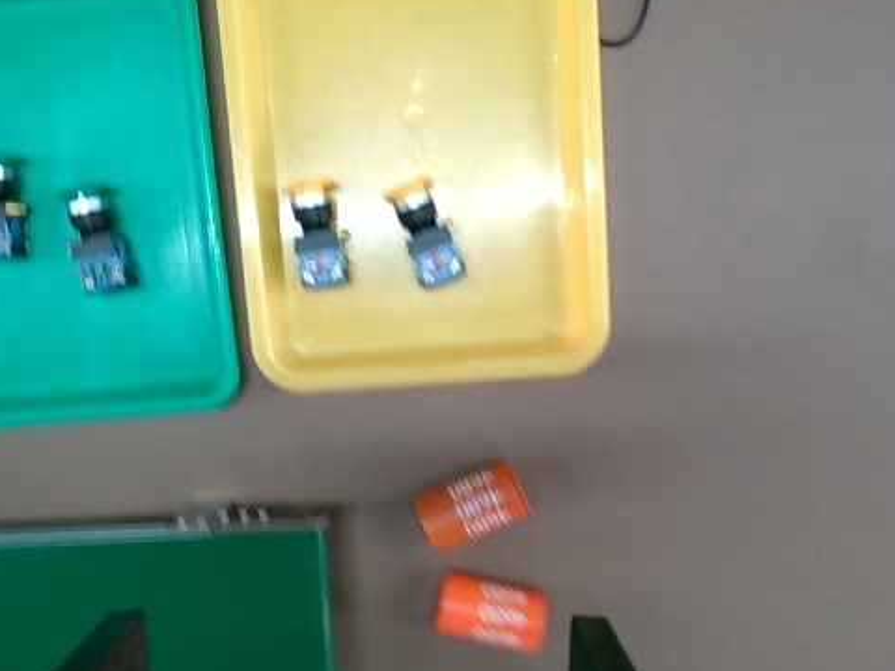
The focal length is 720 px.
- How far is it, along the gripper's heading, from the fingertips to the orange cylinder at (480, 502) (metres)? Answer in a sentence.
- The remaining forward travel before the fingers are even with the orange cylinder at (480, 502) is 0.372 m.
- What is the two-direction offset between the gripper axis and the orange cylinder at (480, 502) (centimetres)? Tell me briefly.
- Shift 6.5 cm to the right and 8.3 cm down.
